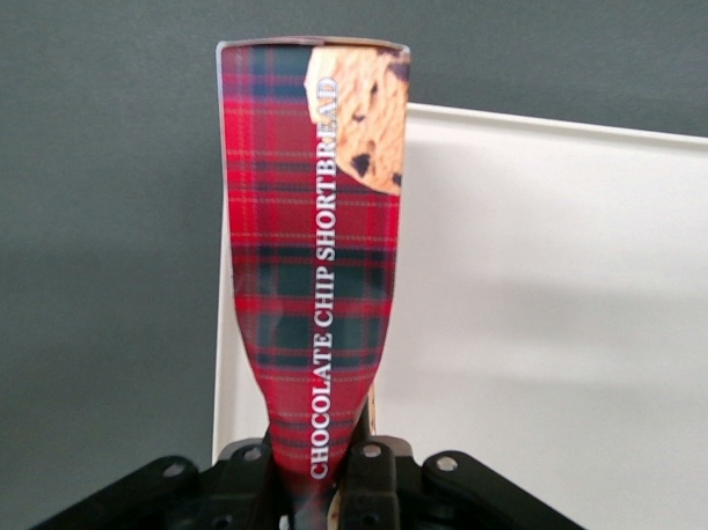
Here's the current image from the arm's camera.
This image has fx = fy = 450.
- camera range to the tray located at x=557, y=332 (millimetres): 271
- range to the spot at pixel x=37, y=251 (millimetres): 273
- range to the red cookie box located at x=315, y=263 (millimetres): 109
- distance camera to the spot at pixel x=365, y=403 (millimetres): 125
- depth at the spot at pixel x=613, y=395 (millimetres): 278
- farther target (the spot at pixel x=299, y=83, the spot at pixel x=165, y=82): spot at pixel x=165, y=82
- 3D distance between the tray located at x=557, y=332 and the red cookie box located at x=315, y=263 (millimetres): 213
- proximity winner the spot at pixel x=358, y=206 vs the spot at pixel x=525, y=110: spot at pixel x=358, y=206
